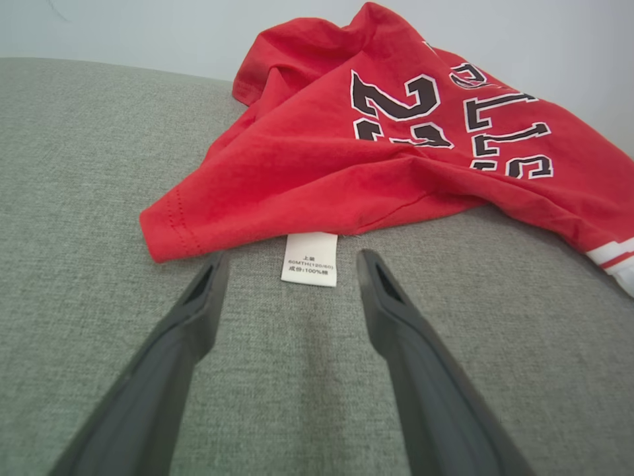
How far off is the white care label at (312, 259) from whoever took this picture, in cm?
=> 15
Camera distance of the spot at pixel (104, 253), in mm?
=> 130
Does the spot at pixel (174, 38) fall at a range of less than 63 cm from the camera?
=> yep
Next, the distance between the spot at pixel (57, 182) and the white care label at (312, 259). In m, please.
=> 0.14
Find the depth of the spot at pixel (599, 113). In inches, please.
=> 24
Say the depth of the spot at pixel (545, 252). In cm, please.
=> 20
